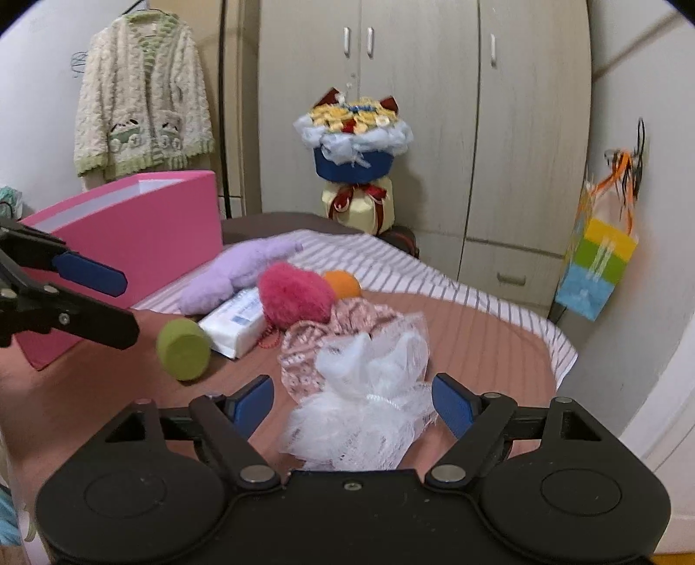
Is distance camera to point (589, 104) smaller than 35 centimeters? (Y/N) N
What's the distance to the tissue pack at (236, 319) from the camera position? Approx. 23.5 centimeters
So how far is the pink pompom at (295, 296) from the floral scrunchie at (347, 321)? Approx. 4.0 centimeters
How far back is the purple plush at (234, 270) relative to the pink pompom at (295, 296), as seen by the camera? Approx. 4.1 centimeters
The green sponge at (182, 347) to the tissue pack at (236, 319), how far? Approx. 5.3 centimeters
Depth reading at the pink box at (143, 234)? Approx. 27.4 centimeters
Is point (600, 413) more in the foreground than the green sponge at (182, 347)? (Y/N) N
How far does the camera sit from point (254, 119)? Approx. 110.2 centimeters
